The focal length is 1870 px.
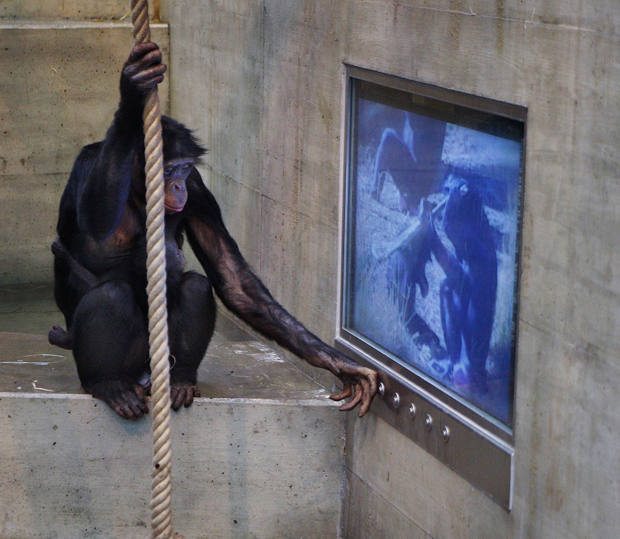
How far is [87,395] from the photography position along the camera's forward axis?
26.5 ft

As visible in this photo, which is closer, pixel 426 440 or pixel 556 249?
pixel 556 249

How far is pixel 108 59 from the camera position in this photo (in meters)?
13.7

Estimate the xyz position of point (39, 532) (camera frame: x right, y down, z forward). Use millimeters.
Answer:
(-1227, 1190, 8469)

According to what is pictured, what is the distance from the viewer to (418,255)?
272 inches

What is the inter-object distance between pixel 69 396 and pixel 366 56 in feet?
6.73

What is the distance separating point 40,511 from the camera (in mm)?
8414

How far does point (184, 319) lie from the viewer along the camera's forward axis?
8016 millimetres

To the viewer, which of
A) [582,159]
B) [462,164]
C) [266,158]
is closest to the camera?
[582,159]

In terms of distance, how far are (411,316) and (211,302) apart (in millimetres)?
1319

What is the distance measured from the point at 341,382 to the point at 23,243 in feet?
20.5

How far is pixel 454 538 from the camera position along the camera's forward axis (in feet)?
21.5

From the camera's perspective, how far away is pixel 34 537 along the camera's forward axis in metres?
8.48

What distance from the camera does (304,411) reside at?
8.11m

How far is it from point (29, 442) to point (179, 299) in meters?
0.94

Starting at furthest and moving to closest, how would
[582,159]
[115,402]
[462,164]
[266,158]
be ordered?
1. [266,158]
2. [115,402]
3. [462,164]
4. [582,159]

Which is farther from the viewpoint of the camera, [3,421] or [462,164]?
[3,421]

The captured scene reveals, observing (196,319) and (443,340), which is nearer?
(443,340)

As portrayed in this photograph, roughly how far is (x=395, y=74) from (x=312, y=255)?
1.94 m

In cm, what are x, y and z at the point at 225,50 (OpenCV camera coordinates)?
(-50, -128, 1095)

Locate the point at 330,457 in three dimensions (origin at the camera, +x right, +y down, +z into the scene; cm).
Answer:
(9, 83, 826)

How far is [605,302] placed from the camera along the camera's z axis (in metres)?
4.84

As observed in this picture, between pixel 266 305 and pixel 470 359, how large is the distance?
184cm
